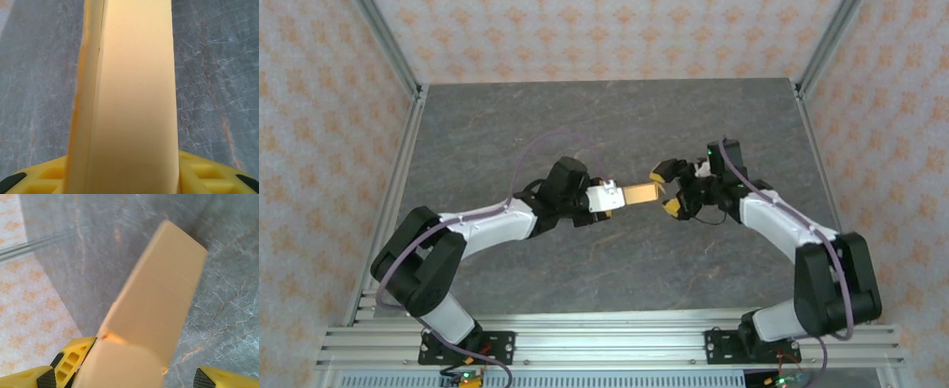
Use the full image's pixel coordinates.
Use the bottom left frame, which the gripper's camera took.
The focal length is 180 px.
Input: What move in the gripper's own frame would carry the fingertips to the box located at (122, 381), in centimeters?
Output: left: 0.1 cm, down: 0.5 cm and back: 0.0 cm
